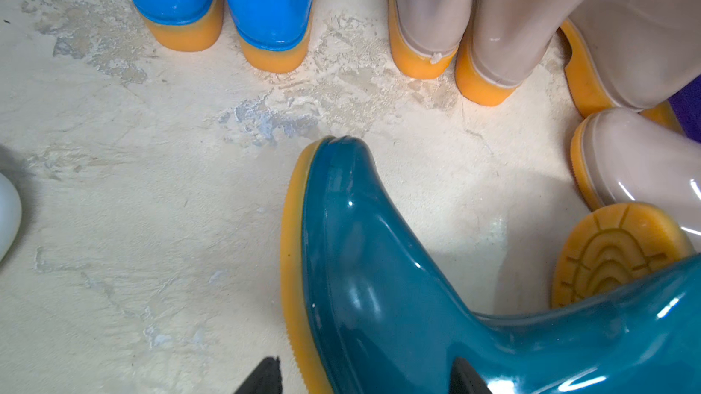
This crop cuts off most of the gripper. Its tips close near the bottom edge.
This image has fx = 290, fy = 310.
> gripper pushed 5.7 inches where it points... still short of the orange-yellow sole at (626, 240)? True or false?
False.
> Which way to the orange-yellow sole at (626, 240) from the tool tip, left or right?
Right.
